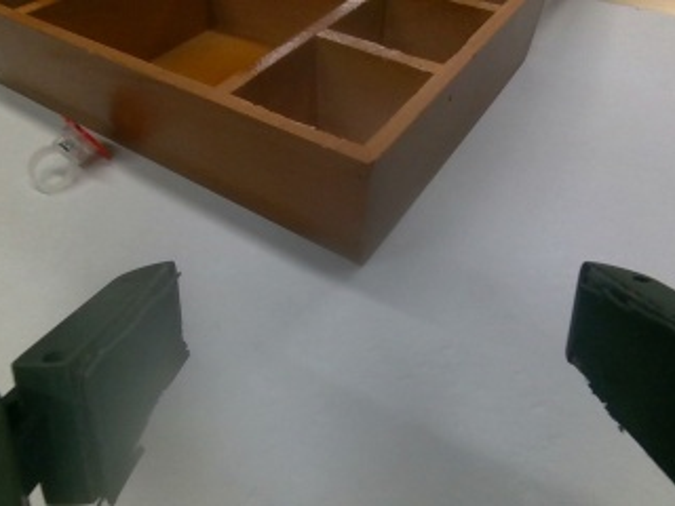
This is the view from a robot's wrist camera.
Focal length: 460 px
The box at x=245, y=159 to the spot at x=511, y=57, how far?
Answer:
159 millimeters.
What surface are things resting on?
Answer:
They are resting on a plain, whitish flat surface.
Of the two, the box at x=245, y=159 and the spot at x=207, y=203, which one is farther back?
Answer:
The spot at x=207, y=203.
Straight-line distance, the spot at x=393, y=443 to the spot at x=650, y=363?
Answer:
78 millimeters.
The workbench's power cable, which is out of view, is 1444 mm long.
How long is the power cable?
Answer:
The power cable is 1444 mm long.
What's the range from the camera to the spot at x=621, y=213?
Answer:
192 millimeters.
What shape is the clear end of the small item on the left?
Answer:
Round, like a ring.
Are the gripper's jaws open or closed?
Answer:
The gripper's jaws are open, with a wide gap between them.
